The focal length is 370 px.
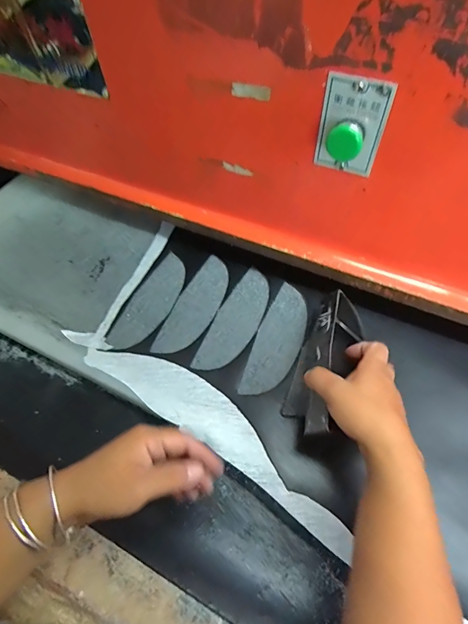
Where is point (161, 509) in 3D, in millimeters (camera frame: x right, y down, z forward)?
(-81, 221, 413)

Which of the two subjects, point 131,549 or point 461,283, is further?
point 461,283

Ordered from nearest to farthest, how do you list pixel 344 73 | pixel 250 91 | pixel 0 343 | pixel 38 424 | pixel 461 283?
pixel 344 73
pixel 250 91
pixel 461 283
pixel 38 424
pixel 0 343

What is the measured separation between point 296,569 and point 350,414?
0.631 feet

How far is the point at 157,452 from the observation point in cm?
32.1

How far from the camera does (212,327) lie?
1.698ft

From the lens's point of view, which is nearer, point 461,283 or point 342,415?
point 342,415

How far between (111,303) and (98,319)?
3.1 centimetres

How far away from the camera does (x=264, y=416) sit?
453 mm

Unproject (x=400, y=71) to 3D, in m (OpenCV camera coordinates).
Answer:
(0.136, -0.195, 0.300)

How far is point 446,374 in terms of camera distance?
0.469 meters

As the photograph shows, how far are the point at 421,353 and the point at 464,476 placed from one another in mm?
147

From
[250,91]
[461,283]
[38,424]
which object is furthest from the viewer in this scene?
[38,424]

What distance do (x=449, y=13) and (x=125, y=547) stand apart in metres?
0.547

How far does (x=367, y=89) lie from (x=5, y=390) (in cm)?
55.4

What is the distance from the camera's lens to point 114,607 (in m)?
0.365

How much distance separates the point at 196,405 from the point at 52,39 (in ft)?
2.721

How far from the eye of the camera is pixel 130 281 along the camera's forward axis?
1.825ft

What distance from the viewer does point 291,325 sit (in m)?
0.517

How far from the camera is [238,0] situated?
0.989 feet

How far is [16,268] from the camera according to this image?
1.915 ft

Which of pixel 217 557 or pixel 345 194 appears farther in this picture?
pixel 345 194

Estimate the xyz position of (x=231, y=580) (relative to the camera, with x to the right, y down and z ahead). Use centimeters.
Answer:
(-0.2, 27.7, 38.0)
